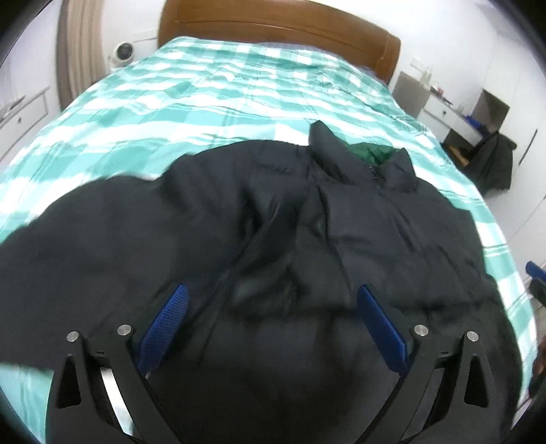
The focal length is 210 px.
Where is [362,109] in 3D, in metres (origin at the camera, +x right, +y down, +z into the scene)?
(0.383, -0.489, 0.725)

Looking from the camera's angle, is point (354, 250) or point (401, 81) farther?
point (401, 81)

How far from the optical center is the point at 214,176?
189mm

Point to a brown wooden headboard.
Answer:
(273,24)

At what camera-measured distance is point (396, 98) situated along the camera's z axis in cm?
136.2

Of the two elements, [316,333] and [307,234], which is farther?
[307,234]

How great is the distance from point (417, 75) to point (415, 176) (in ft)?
6.08

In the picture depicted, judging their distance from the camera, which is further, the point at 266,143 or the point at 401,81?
the point at 401,81

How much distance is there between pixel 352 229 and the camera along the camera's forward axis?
0.19 metres

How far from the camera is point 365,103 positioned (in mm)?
810

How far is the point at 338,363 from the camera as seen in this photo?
108 mm

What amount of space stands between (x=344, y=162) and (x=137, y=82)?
0.74 meters

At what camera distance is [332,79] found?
915 mm

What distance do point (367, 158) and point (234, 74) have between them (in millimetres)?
692

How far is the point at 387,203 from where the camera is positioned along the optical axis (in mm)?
243

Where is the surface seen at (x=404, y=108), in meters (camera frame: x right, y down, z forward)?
(1.101, -0.969, 1.281)

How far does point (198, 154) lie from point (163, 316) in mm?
176

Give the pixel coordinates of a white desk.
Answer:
(454,115)

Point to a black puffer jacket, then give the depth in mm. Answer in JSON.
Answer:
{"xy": [358, 222], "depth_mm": 200}

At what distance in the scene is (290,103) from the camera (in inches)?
20.87
